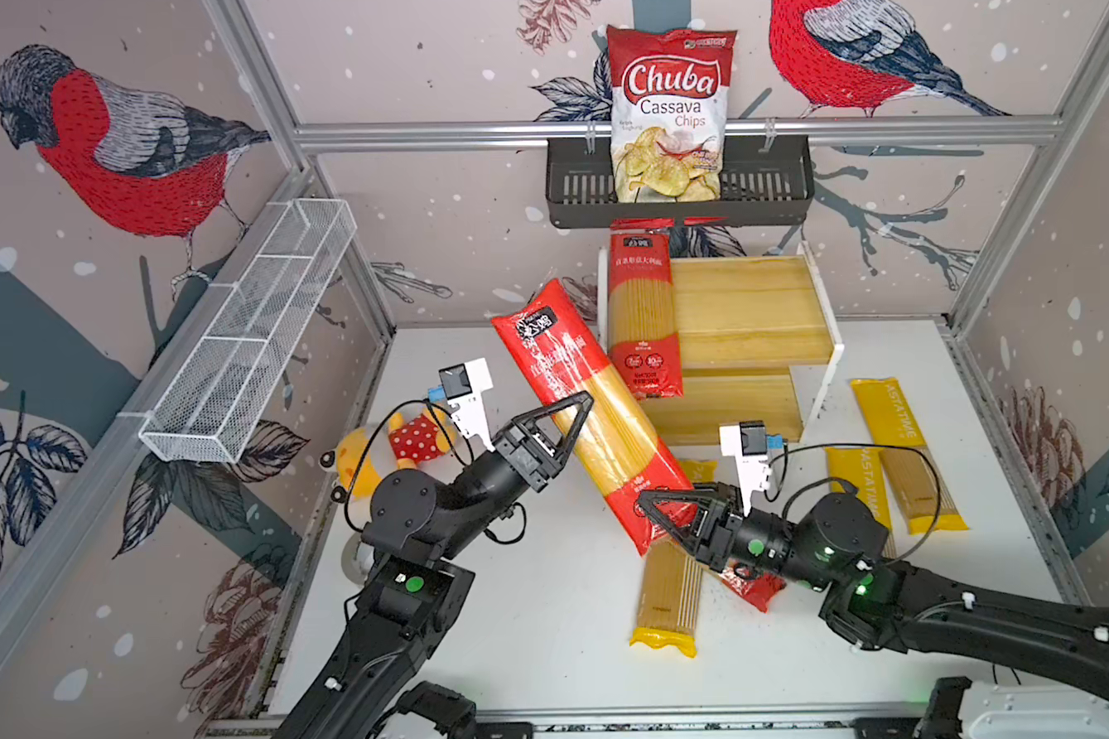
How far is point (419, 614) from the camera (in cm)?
52.0
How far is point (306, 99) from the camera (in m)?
0.928
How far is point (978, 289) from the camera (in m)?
1.201
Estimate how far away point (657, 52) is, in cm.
84.4
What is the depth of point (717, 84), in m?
0.860
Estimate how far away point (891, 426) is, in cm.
106.2
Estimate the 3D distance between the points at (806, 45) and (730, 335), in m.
0.470
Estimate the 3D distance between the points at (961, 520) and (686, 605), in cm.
46.1
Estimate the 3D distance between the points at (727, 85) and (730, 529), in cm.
64.5
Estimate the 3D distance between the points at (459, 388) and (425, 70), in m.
0.589
